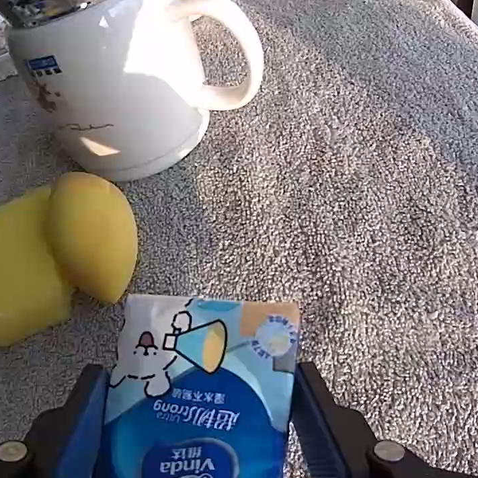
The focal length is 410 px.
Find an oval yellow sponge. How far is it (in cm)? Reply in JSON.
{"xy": [93, 235], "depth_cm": 16.3}
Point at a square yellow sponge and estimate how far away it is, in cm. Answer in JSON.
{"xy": [13, 272], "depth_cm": 17.1}
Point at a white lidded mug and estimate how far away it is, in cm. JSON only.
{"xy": [117, 57], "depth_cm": 15.4}
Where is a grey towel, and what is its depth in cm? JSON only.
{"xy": [433, 205], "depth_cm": 16.7}
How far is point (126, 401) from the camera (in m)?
0.108
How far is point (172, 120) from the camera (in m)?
0.193
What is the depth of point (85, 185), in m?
0.169
